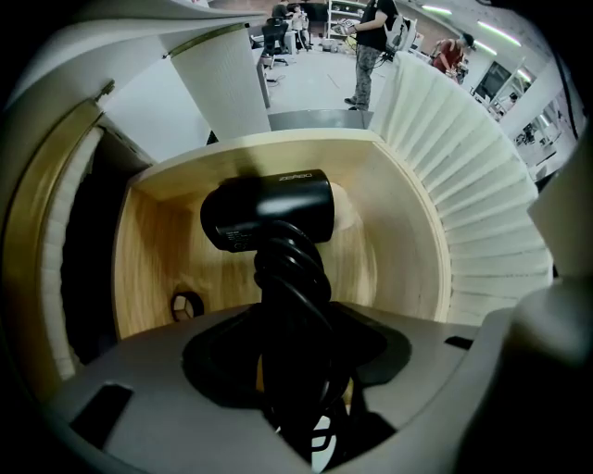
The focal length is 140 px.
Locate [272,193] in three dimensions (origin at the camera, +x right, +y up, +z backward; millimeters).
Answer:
(-19, 35, -107)

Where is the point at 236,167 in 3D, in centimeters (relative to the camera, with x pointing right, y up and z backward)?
(-5.9, 6.8, -12.3)

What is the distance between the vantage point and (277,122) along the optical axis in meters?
0.951

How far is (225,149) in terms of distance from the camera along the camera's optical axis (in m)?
0.103

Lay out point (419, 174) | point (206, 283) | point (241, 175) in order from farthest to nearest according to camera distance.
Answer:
1. point (206, 283)
2. point (241, 175)
3. point (419, 174)

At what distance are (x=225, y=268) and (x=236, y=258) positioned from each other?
2.1 centimetres

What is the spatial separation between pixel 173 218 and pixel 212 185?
0.319ft

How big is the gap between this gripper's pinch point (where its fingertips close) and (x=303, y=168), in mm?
126

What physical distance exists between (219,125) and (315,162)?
2.016 feet

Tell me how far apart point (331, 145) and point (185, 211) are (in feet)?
0.694

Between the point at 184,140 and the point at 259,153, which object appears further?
the point at 184,140

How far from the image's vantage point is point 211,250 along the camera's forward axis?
17.2 centimetres

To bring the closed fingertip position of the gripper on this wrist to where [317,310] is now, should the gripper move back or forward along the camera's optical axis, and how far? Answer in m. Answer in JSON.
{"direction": "back", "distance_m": 0.032}

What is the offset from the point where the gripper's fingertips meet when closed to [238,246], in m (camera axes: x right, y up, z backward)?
(-0.058, 0.045, -0.005)

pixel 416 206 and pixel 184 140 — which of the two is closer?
pixel 416 206

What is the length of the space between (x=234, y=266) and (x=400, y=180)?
201 mm

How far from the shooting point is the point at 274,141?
0.103 m

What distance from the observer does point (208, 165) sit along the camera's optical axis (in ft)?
0.374

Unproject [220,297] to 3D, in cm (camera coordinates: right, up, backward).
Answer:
(-9.8, -7.9, -16.0)

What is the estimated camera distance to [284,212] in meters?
0.104

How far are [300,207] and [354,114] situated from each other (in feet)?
4.702

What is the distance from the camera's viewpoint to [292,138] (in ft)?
0.339

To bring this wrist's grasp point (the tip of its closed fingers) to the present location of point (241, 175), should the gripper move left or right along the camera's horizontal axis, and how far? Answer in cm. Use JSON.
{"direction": "left", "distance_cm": 6.6}

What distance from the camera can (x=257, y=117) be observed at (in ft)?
1.666

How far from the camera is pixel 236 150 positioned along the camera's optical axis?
4.13 inches

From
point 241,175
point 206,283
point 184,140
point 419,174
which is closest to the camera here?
point 419,174

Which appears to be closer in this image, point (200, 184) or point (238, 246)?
point (238, 246)
